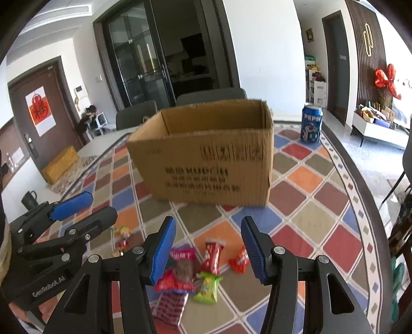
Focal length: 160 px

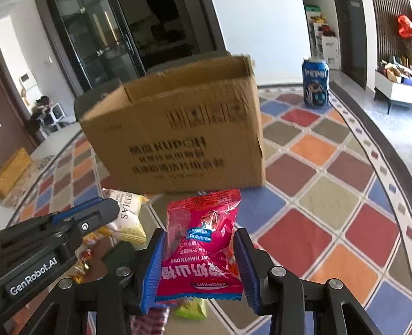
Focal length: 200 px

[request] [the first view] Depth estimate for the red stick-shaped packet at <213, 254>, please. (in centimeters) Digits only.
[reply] 20.3
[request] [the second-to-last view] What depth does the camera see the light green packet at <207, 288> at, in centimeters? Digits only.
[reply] 17.0
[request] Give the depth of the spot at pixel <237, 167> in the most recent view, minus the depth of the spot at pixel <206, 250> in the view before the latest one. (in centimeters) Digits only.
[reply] 3.2
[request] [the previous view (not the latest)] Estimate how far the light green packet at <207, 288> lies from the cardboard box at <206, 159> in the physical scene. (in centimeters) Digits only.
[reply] 17.5
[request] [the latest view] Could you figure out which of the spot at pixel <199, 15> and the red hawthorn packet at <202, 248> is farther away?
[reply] spot at pixel <199, 15>
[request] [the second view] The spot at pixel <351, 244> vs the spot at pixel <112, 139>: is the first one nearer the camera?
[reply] yes
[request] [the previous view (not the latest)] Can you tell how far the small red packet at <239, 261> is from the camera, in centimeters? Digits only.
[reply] 19.1
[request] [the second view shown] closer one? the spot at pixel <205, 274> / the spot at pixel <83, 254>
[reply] spot at pixel <205, 274>
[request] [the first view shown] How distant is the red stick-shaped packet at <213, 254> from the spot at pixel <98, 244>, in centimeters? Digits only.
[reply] 25.6
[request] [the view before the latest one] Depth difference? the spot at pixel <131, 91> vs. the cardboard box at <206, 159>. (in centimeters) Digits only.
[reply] 139.9
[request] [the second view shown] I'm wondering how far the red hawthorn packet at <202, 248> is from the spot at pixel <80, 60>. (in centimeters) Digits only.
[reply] 217.9
